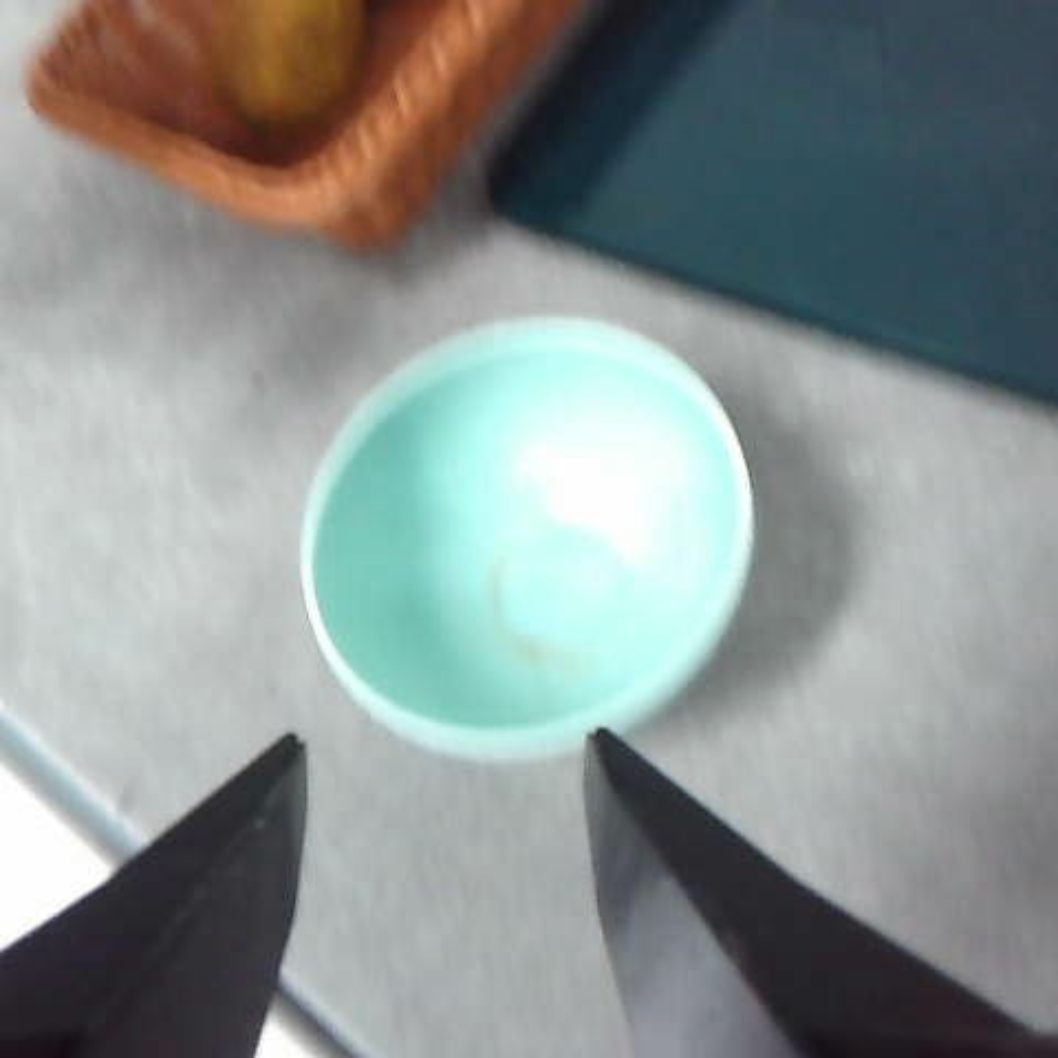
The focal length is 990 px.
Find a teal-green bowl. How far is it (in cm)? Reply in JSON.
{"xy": [527, 534], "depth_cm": 31.6}
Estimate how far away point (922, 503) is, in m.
0.276
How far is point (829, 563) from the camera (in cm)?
27.9
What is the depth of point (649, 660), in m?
0.280
